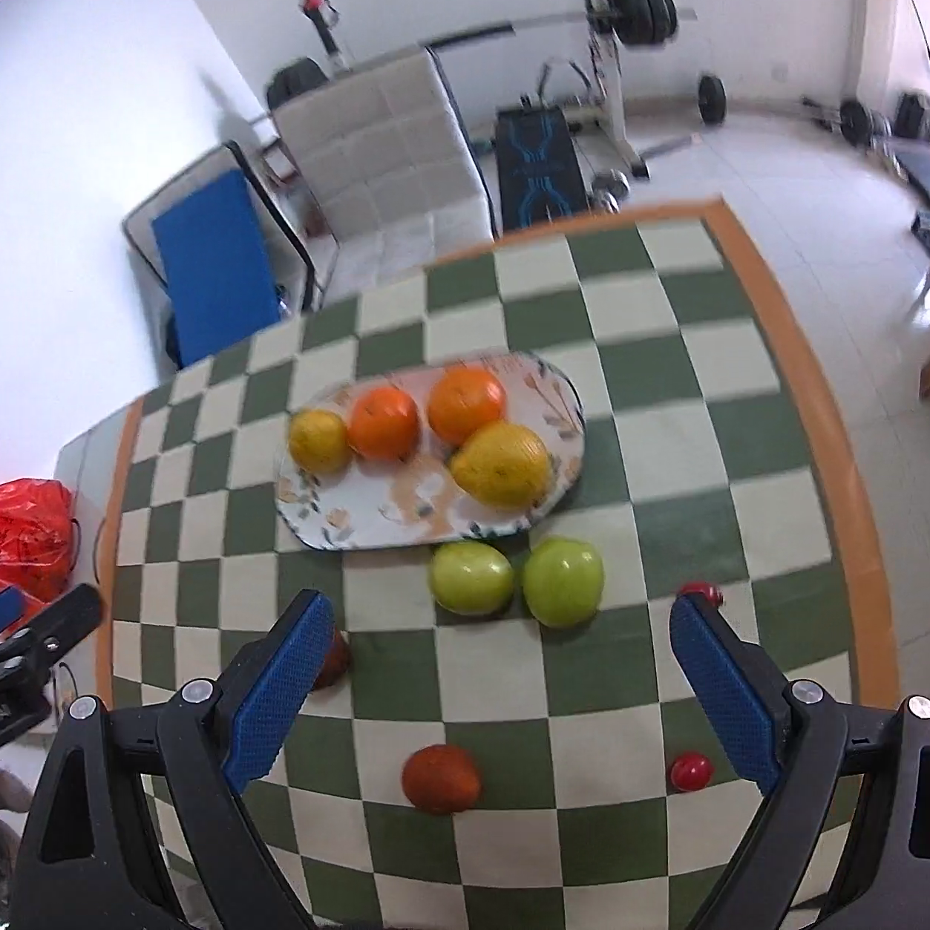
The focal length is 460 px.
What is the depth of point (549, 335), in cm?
40.4
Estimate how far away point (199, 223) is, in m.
0.78
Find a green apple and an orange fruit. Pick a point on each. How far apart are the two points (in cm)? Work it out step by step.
Green apple: at (562, 573), depth ≈ 28.1 cm
Orange fruit: at (467, 398), depth ≈ 33.5 cm
Gap in the image plane ≈ 13.3 cm
Depth gap = 33.5 − 28.1 = 5.4 cm
Distance = √(gap in the image plane² + depth gap²) = √(13.3² + 5.4²) = 14.4 cm
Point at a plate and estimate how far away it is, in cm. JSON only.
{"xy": [373, 505], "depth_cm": 37.5}
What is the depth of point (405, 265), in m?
0.93
